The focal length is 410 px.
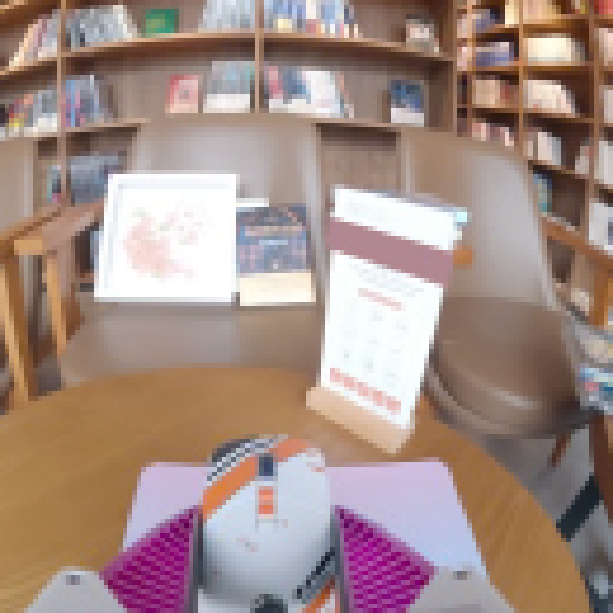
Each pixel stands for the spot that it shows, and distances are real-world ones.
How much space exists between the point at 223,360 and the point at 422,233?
0.427 m

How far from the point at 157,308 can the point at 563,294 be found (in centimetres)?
237.2

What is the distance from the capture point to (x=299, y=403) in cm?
40.1

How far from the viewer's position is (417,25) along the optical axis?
4.922 ft

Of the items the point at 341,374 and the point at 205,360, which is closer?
the point at 341,374

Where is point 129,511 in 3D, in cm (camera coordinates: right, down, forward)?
(-13.2, 15.3, 26.3)

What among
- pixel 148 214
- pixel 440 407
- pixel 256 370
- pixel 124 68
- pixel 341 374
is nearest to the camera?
pixel 341 374

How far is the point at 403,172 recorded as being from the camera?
94.3 centimetres

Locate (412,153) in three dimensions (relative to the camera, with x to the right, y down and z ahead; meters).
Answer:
(0.263, -0.379, 0.943)

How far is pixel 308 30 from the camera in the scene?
4.646 ft

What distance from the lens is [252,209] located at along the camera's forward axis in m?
0.848

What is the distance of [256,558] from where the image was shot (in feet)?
0.391

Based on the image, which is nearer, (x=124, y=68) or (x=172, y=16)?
(x=172, y=16)

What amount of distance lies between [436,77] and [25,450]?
211.9 cm

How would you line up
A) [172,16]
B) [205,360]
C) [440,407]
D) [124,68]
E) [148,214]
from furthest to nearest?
[124,68] > [172,16] > [148,214] > [440,407] > [205,360]

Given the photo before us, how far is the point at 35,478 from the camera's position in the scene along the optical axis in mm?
271

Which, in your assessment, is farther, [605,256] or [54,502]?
[605,256]

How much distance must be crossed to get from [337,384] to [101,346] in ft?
1.487

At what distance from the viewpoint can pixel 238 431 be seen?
0.358 metres

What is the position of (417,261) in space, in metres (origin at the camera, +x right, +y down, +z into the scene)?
(0.083, -0.035, 0.300)

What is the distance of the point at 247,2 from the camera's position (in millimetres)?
1325

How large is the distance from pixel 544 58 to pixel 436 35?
1.034 meters

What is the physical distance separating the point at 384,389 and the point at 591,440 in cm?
33.6
